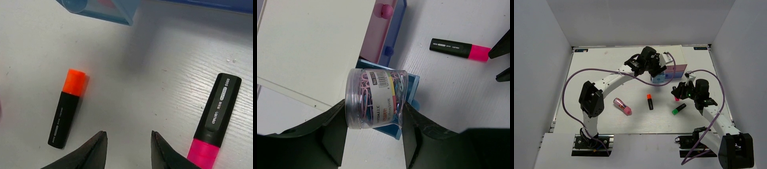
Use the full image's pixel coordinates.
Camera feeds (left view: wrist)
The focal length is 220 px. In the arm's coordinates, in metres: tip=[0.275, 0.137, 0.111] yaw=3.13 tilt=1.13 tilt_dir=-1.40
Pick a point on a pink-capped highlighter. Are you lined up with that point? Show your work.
Pink-capped highlighter: pixel (214, 120)
Going straight down, the gripper lands at: (164, 145)
Gap right in the picture ≈ 0.055 m
Gap up in the picture ≈ 0.022 m
Picture right, in the arm's axes = (cos(yaw), sin(yaw)) = (cos(3.13), sin(3.13)) = (-1.000, 0.012)
Picture up, in the arm's axes = (-sin(yaw), cos(yaw)) = (-0.012, -1.000)
Move = gap right · picture right + gap up · picture up = 0.055 · (-1.000, 0.012) + 0.022 · (-0.012, -1.000) = (-0.055, -0.021) m
Target = tip + move = (0.275, 0.137) + (-0.055, -0.021) = (0.220, 0.116) m
Distance to move = √((-0.055)² + (-0.021)²) = 0.059 m
Lined up (within 0.02 m)? 0.059 ≥ 0.02, so no
